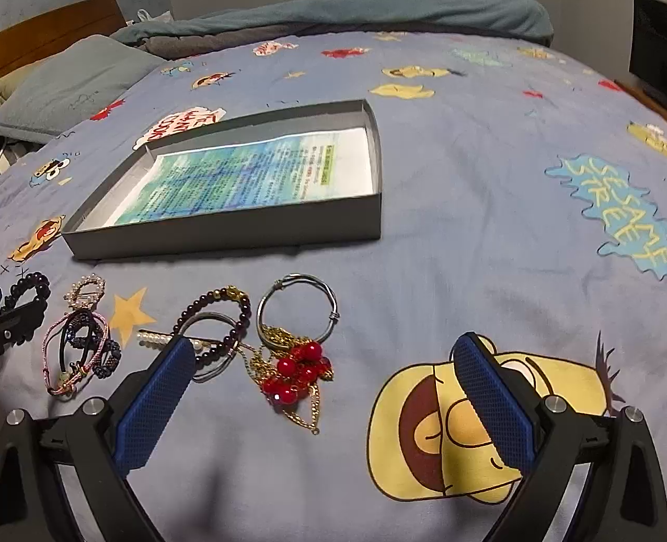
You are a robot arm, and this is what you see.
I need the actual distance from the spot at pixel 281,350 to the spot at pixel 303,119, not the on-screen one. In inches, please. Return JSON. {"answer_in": 10.4}
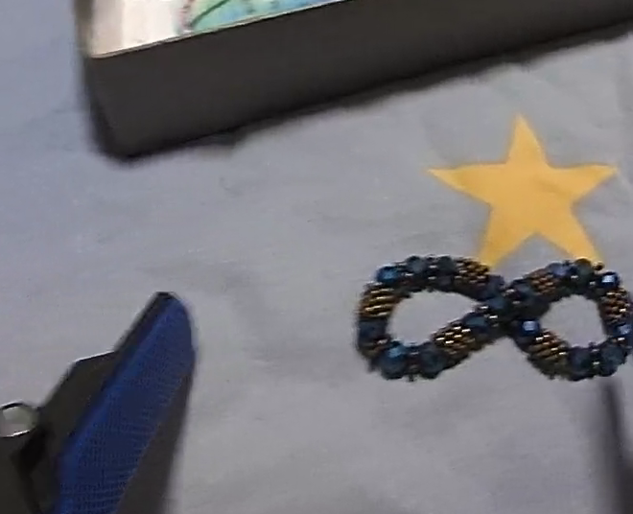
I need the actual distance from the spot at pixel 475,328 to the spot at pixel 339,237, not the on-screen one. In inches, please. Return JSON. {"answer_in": 1.6}
